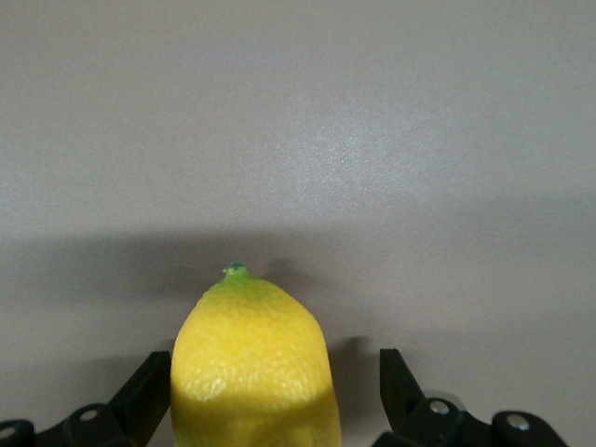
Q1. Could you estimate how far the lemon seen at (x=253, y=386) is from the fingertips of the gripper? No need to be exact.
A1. 5 centimetres from the fingertips.

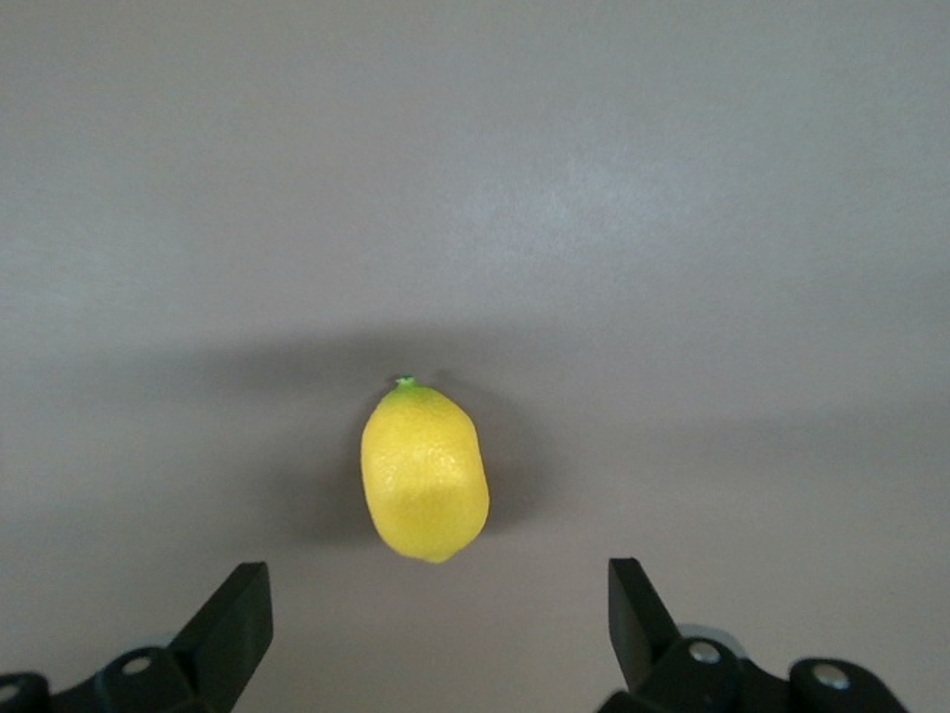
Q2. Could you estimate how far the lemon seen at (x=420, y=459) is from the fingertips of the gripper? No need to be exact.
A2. 10 centimetres from the fingertips.

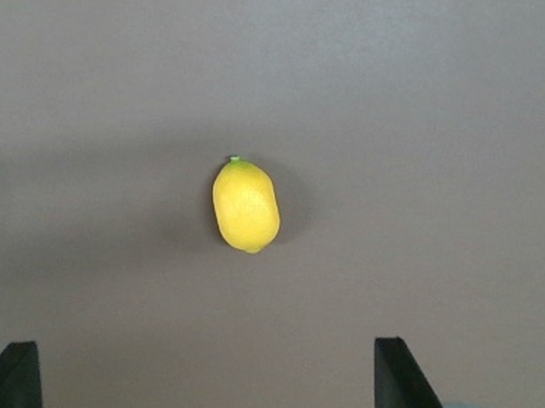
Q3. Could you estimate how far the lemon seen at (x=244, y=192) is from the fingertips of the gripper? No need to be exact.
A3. 36 centimetres from the fingertips.

